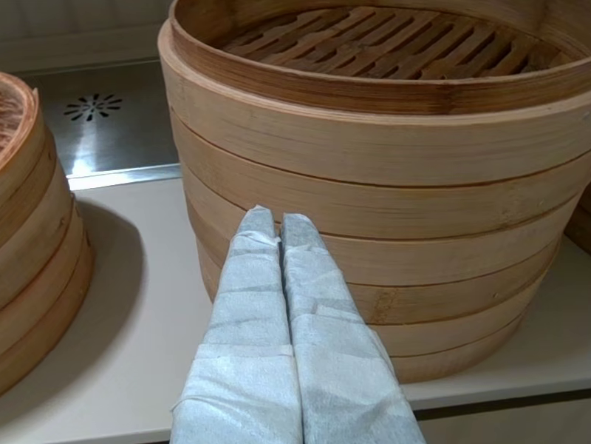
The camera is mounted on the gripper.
**Question:** is the shorter open steamer at (396, 149) nearer to camera compared to the spot at pixel (275, 328)
**Answer:** No.

**Question:** Tell which is farther away: the spot at pixel (46, 348) or the spot at pixel (506, 222).
**Answer:** The spot at pixel (46, 348).

**Question:** How far from the camera would you say the spot at pixel (180, 295) is?
**Answer:** 38.5 cm.

**Question:** Could you work out the distance between the spot at pixel (113, 366) and the shorter open steamer at (396, 149)?
**Answer:** 25.4 cm.

**Question:** Camera distance of the spot at pixel (255, 129)?
**Answer:** 22.4 cm.

**Question:** Can you tell if the spot at pixel (321, 13) is closer to the camera than the spot at pixel (113, 366)?
**Answer:** No.

